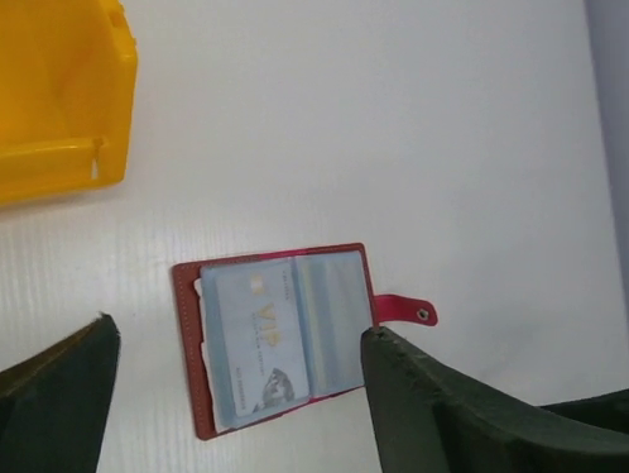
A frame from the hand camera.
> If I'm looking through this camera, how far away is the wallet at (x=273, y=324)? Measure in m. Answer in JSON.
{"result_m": 0.313}
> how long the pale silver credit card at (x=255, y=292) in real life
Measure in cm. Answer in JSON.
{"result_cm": 9.0}
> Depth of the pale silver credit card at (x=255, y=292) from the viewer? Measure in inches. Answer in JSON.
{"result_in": 12.2}
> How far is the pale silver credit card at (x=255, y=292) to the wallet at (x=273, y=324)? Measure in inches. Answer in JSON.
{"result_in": 0.9}
